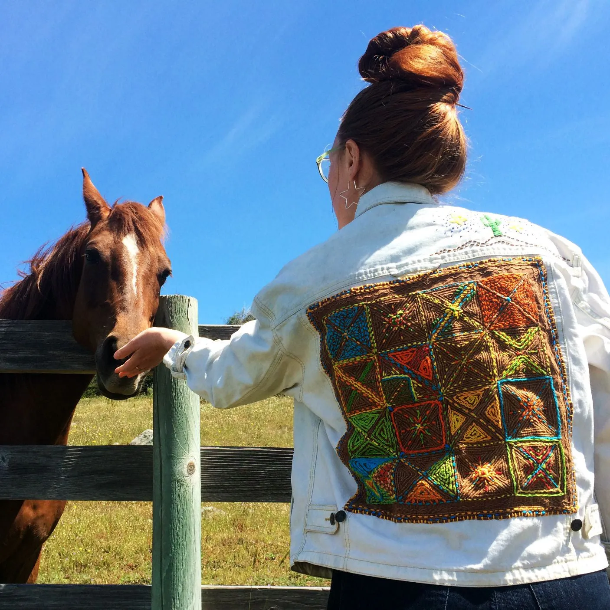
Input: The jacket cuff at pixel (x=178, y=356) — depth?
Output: 1.35 m
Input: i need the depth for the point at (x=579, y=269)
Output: 1.26 m
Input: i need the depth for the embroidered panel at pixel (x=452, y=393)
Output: 1.15 m
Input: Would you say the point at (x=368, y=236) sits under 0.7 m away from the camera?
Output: nope
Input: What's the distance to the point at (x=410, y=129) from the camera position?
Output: 1.25 m
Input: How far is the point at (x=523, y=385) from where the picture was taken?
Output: 1.16 m
